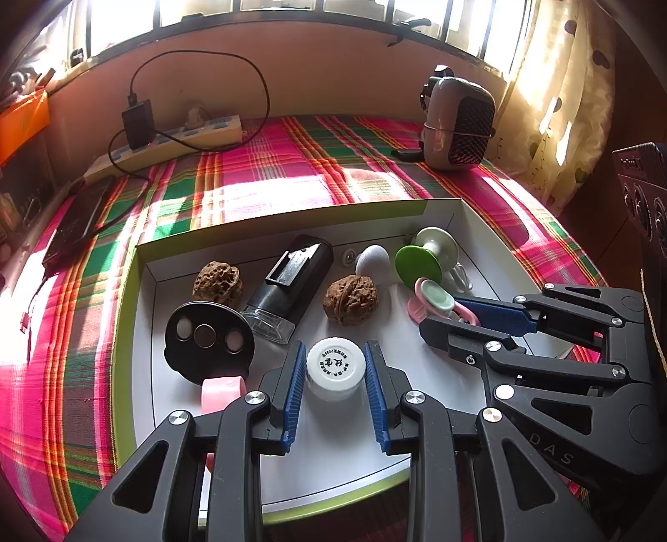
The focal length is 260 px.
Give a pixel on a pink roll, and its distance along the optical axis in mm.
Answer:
(220, 390), 93 mm

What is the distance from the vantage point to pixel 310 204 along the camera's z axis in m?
0.214

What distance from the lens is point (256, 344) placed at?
13.1 cm

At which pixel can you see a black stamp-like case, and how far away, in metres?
[291,284], 0.130 metres

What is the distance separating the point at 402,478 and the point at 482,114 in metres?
0.375

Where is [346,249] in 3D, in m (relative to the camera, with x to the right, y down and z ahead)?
(0.009, -0.024, 0.180)

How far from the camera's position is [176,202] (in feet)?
0.671

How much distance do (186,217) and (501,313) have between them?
242 millimetres

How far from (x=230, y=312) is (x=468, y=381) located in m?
0.136

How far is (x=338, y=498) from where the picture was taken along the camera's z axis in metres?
0.065

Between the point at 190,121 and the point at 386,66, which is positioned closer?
the point at 190,121

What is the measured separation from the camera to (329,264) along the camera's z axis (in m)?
0.156

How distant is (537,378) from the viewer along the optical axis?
0.073 m

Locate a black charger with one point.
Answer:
[138, 125]

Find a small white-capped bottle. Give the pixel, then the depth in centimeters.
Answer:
(335, 367), 10.8 centimeters

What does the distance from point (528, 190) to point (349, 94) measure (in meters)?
0.617

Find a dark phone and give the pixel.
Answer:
(75, 220)

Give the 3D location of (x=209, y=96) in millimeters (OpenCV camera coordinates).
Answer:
(-212, -319, 313)

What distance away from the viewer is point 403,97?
0.427 metres

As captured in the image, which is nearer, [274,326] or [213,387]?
[213,387]

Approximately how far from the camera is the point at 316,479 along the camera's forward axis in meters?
0.091

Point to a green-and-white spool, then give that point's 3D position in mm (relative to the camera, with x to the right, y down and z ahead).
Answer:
[425, 257], at (53, -15, 143)

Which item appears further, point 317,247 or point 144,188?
point 144,188
